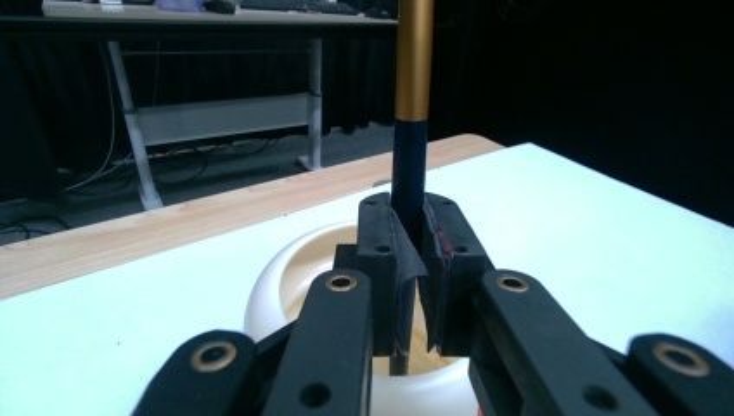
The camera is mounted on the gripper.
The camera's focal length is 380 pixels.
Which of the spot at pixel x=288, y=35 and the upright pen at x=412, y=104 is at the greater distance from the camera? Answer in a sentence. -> For the spot at pixel x=288, y=35 versus the upright pen at x=412, y=104, the deeper object is the spot at pixel x=288, y=35.
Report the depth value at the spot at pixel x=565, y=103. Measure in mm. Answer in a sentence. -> The distance from the camera to the spot at pixel x=565, y=103 is 1058 mm.
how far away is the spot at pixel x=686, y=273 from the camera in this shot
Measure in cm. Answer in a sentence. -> The depth of the spot at pixel x=686, y=273 is 32.5 cm.
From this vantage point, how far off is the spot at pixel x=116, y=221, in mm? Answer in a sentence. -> The z-distance from the camera to the spot at pixel x=116, y=221 is 346 mm.
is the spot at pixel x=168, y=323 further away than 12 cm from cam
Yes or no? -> yes
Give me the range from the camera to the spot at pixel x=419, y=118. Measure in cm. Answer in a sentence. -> The spot at pixel x=419, y=118 has a depth from the camera of 9.3 cm.
